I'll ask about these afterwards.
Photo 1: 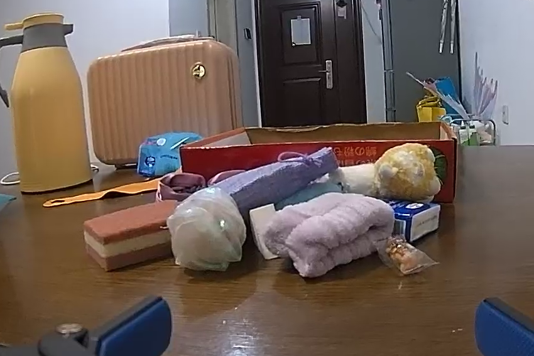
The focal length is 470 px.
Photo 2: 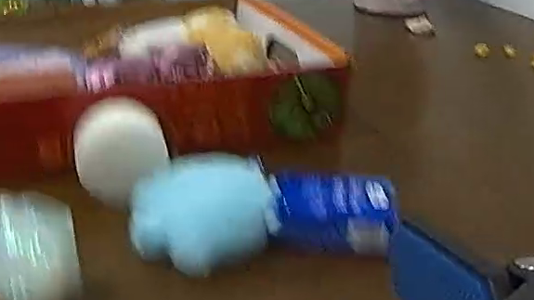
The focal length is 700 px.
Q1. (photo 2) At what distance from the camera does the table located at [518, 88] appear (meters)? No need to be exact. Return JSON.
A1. {"result_m": 0.66}

